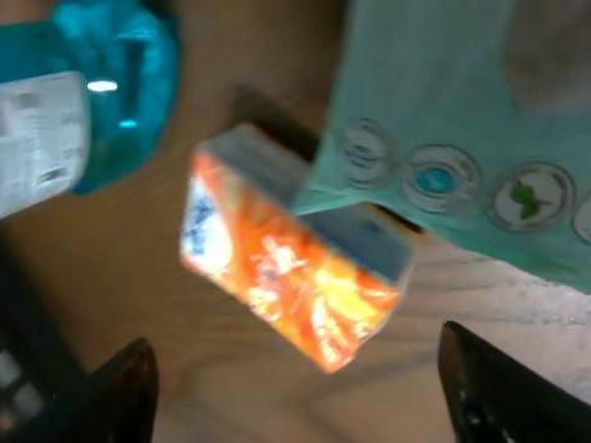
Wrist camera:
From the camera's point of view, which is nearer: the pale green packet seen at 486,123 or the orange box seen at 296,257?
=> the pale green packet
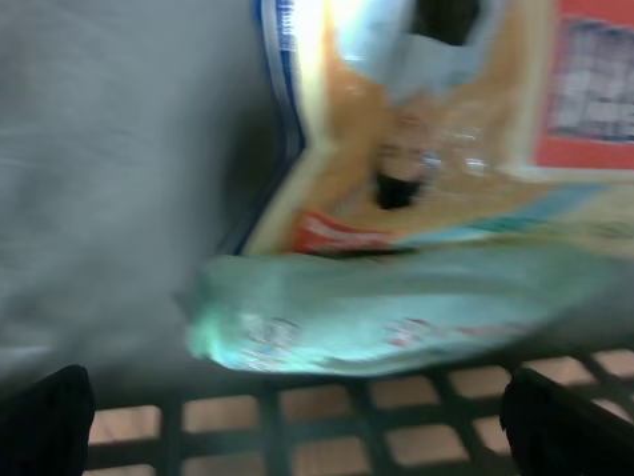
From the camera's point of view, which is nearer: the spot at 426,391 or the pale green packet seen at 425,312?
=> the pale green packet seen at 425,312
